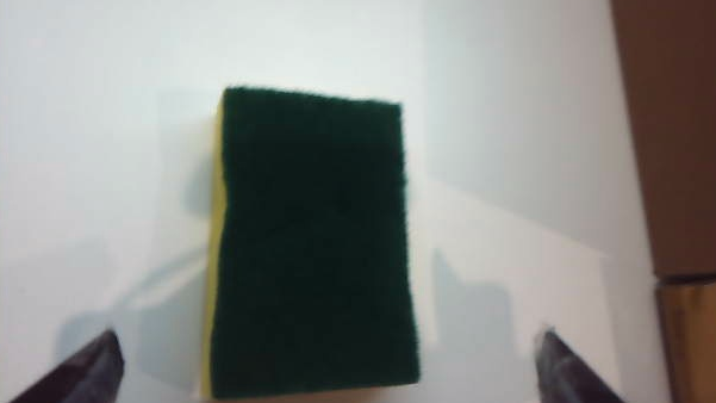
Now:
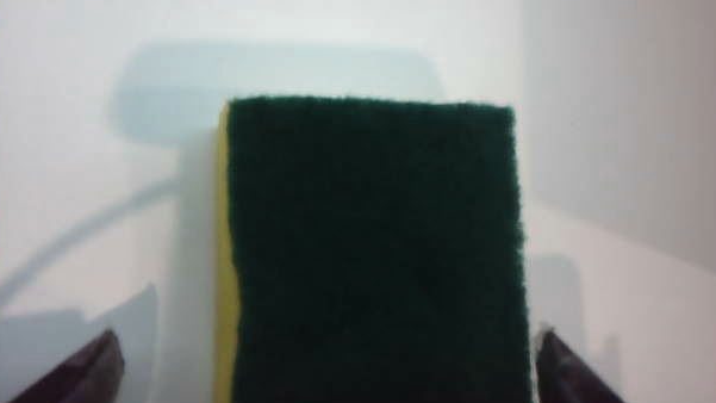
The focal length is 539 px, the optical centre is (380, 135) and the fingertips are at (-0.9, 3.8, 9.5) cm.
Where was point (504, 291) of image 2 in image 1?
[392, 214]
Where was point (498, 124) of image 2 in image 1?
[392, 113]
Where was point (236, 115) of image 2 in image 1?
[228, 95]
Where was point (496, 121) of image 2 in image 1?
[390, 111]
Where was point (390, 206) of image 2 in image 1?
[318, 156]
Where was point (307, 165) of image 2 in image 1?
[268, 126]
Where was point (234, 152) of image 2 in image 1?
[226, 116]
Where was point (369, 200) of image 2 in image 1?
[306, 151]
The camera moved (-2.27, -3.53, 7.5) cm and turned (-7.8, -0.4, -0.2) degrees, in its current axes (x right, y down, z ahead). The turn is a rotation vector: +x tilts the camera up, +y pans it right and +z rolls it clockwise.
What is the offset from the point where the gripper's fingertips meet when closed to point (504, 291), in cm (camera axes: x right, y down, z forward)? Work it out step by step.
In image 1: (392, 214)
Lens distortion: small
Without the rotation = (392, 214) rotated by (7.8, 0.4, 0.2) degrees = (395, 140)
Shift in y = 140 − 291 = -151 px
Pixels from centre = 140 − 135 = 5 px
Depth = (focal length × move down − pixels from centre × move ahead) ÷ shift = (539 × (-3.53) − 5 × 7.5) ÷ (-151) = (-1902.67 − 37.5) ÷ (-151) = -1940.17 ÷ (-151) = 12.8 cm
Right of the camera = (x − centre x) × depth ÷ focal length = (504 − 380) × 12.8 ÷ 539 = 2.9 cm
Down from the camera = (y − centre y) × depth ÷ focal length = (291 − 135) × 12.8 ÷ 539 = 3.7 cm
Offset = (right, down, depth) − fingertips = (2.9, 3.7, 12.8) − (-0.9, 3.8, 9.5) = (3.8, -0.1, 3.3) cm
Would the fingertips close on that exact spot? no
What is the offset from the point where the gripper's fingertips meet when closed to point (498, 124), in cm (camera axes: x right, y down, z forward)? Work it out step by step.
In image 1: (392, 113)
Lens distortion: small
Without the rotation = (392, 113) rotated by (7.8, 0.4, 0.2) degrees = (396, 39)
Shift in x = 396 − 498 = -102 px
Pixels from centre = 396 − 380 = 16 px
Depth = (focal length × move right − pixels from centre × move ahead) ÷ shift = (539 × (-2.27) − 16 × 7.5) ÷ (-102) = (-1223.53 − 120) ÷ (-102) = -1343.53 ÷ (-102) = 13.2 cm
Right of the camera = (x − centre x) × depth ÷ focal length = (498 − 380) × 13.2 ÷ 539 = 2.9 cm
Down from the camera = (y − centre y) × depth ÷ focal length = (124 − 135) × 13.2 ÷ 539 = -0.3 cm
Offset = (right, down, depth) − fingertips = (2.9, -0.3, 13.2) − (-0.9, 3.8, 9.5) = (3.8, -4.1, 3.7) cm
Would the fingertips close on that exact spot? no
